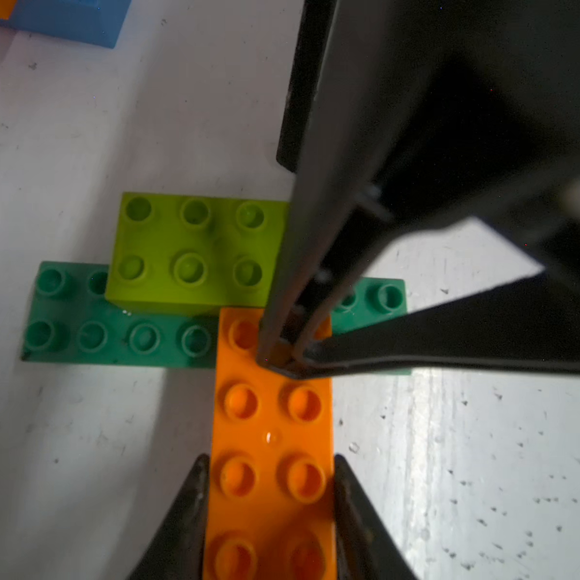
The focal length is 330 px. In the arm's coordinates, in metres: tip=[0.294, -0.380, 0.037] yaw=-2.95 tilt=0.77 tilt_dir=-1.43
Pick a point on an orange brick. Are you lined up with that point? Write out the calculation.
Orange brick: pixel (271, 402)
Spot straight below the gripper: (270, 467)
Offset right in the image ~ 0.000 m
Offset up in the image ~ 0.017 m
Image right, in the arm's axes = (cos(yaw), sin(yaw)) = (cos(-2.95), sin(-2.95)) = (-0.982, -0.190)
Image up, in the arm's axes = (-sin(yaw), cos(yaw)) = (0.190, -0.982)
Move = offset right * image right + offset up * image up = 0.000 * (-0.982, -0.190) + 0.017 * (0.190, -0.982) = (0.003, -0.017) m
Goal = tip + move = (0.294, -0.380) + (0.003, -0.017) = (0.297, -0.397) m
Distance to move = sqrt(0.003**2 + (-0.017)**2) = 0.017 m
Lined up (within 0.02 m)? 0.017 < 0.02, so yes
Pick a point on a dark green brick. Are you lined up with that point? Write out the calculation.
Dark green brick: pixel (119, 340)
Spot straight below the gripper: (270, 467)
Offset right in the image ~ -0.049 m
Offset up in the image ~ 0.035 m
Image right, in the arm's axes = (cos(yaw), sin(yaw)) = (cos(-2.95), sin(-2.95)) = (-0.982, -0.190)
Image up, in the arm's axes = (-sin(yaw), cos(yaw)) = (0.190, -0.982)
Move = offset right * image right + offset up * image up = -0.049 * (-0.982, -0.190) + 0.035 * (0.190, -0.982) = (0.055, -0.025) m
Goal = tip + move = (0.294, -0.380) + (0.055, -0.025) = (0.349, -0.405) m
Distance to move = sqrt(0.055**2 + (-0.025)**2) = 0.060 m
Lined up (within 0.02 m)? 0.060 >= 0.02, so no
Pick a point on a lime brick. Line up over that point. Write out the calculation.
Lime brick: pixel (189, 245)
Spot straight below the gripper: (270, 467)
Offset right in the image ~ -0.024 m
Offset up in the image ~ 0.059 m
Image right, in the arm's axes = (cos(yaw), sin(yaw)) = (cos(-2.95), sin(-2.95)) = (-0.982, -0.190)
Image up, in the arm's axes = (-sin(yaw), cos(yaw)) = (0.190, -0.982)
Move = offset right * image right + offset up * image up = -0.024 * (-0.982, -0.190) + 0.059 * (0.190, -0.982) = (0.035, -0.053) m
Goal = tip + move = (0.294, -0.380) + (0.035, -0.053) = (0.329, -0.433) m
Distance to move = sqrt(0.035**2 + (-0.053)**2) = 0.064 m
Lined up before the move (within 0.02 m)? 0.064 >= 0.02, so no
